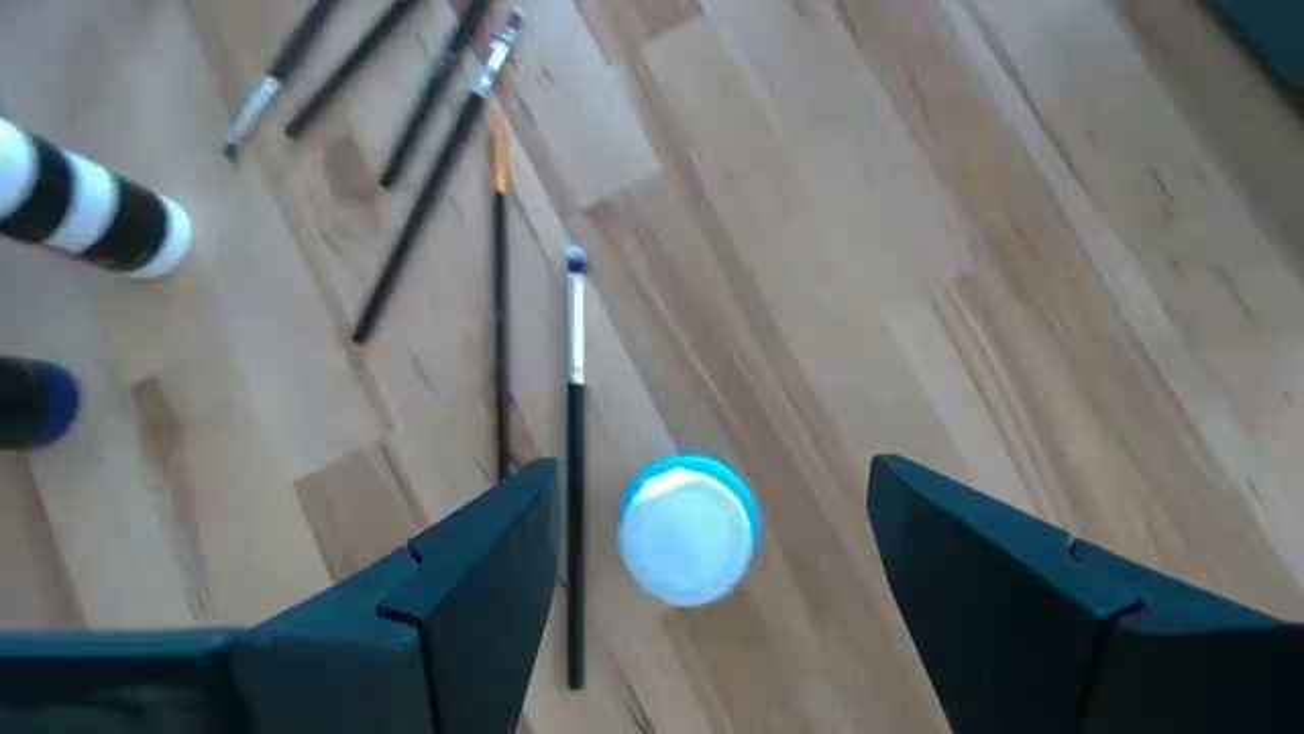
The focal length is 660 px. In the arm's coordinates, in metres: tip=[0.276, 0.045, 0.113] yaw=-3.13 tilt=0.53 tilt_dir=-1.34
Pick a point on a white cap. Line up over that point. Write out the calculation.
White cap: pixel (703, 508)
Spot straight below the gripper: (735, 475)
Error right in the image ≈ -0.008 m
Error up in the image ≈ -0.008 m
Image right, in the arm's axes = (cos(yaw), sin(yaw)) = (cos(-3.13), sin(-3.13)) = (-1.000, -0.012)
Image up, in the arm's axes = (-sin(yaw), cos(yaw)) = (0.012, -1.000)
Move = error right · image right + error up · image up = -0.008 · (-1.000, -0.012) + (-0.008) · (0.012, -1.000) = (0.008, 0.008) m
Target = tip + move = (0.276, 0.045) + (0.008, 0.008) = (0.284, 0.053) m
Distance to move = √(0.008² + 0.008²) = 0.011 m
Lined up to begin with (within 0.02 m)? 0.011 < 0.02, so yes
